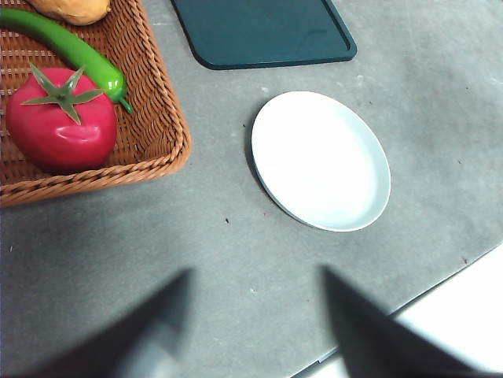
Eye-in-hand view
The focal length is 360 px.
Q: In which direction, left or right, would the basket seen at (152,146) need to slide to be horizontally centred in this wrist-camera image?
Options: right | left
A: right
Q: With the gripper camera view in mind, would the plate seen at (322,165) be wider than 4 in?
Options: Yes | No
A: Yes
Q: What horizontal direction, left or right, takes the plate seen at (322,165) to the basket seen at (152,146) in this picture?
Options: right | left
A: left
